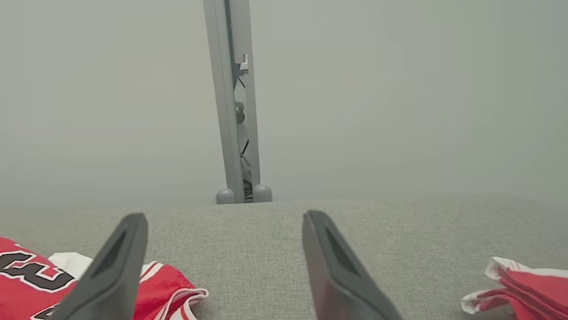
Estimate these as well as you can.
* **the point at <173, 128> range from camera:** 0.730 metres
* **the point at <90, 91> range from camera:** 0.686 metres
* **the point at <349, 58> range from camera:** 0.710 metres
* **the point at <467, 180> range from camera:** 0.823 metres
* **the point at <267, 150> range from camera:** 0.774 metres
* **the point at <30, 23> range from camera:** 0.629 metres
